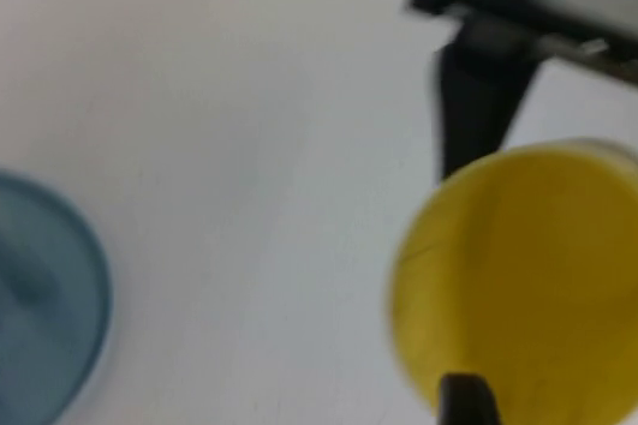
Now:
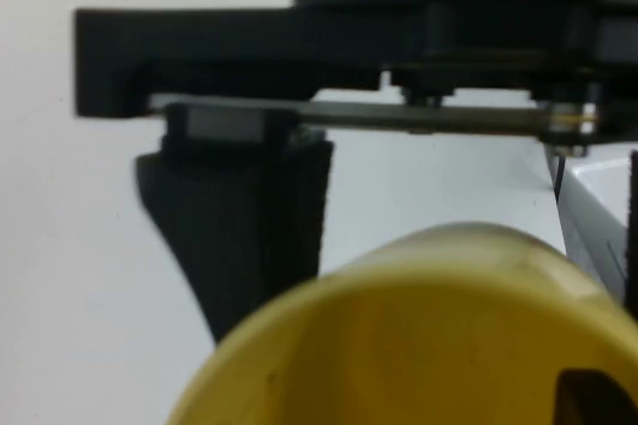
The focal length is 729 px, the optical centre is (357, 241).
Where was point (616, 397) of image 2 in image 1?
on the gripper
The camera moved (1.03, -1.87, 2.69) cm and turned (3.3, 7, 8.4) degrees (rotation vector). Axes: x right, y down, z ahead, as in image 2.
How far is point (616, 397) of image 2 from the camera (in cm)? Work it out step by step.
In image 1: it moves with the camera, so can't triangulate
Depth by eye ≈ 10.3 cm
